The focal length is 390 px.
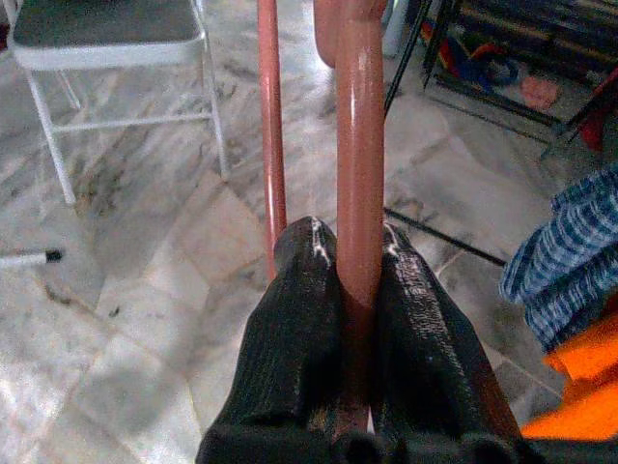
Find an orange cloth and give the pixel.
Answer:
[584,388]

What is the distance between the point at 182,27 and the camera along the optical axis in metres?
0.872

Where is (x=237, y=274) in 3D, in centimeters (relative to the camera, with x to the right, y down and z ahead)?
(-17.8, 11.6, 97.5)

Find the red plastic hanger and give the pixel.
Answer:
[359, 145]

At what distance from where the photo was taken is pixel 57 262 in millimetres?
929

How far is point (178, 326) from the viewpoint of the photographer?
87.5cm

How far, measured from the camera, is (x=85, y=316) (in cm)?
86.2

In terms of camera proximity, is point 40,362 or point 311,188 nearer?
point 40,362

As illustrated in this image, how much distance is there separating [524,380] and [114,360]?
36.13 inches

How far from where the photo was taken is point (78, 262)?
936mm

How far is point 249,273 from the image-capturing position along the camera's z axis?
979 millimetres

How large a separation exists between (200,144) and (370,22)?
1.246 metres

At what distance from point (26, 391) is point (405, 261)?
0.945 m

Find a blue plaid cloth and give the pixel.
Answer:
(565, 255)

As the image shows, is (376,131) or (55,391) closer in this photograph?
(376,131)

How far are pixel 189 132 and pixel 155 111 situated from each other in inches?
6.28

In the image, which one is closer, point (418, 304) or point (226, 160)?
point (418, 304)

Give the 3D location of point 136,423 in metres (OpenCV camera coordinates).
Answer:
(-0.332, 0.379, 0.751)

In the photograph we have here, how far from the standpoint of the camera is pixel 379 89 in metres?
0.069

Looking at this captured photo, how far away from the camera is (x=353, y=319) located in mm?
70
